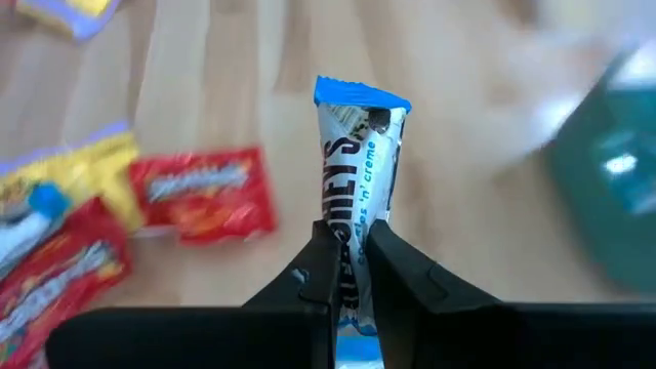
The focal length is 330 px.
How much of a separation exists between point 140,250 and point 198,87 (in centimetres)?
12.6

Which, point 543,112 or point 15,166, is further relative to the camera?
point 543,112

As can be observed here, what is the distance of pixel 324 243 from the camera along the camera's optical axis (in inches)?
3.45

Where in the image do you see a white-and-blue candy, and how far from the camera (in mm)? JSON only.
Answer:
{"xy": [359, 154], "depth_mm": 99}

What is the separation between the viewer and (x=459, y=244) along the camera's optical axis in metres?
0.211

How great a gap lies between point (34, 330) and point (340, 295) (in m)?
0.155

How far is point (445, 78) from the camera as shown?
276 millimetres

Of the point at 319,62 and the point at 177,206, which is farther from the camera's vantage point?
the point at 319,62

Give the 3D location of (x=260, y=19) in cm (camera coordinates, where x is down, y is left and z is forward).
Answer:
(-14.3, 5.8, 29.1)

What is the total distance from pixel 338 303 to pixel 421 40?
10.82 inches

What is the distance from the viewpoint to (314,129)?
242 millimetres

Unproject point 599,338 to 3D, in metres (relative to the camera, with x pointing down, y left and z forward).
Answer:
(0.017, -0.030, 0.037)

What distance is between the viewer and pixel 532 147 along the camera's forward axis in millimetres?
251

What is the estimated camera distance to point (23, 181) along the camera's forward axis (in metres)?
0.193

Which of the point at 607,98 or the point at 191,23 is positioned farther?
the point at 191,23

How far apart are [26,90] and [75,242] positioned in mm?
141

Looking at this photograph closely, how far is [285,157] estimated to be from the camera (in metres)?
0.230

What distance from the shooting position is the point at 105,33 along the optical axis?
269 millimetres
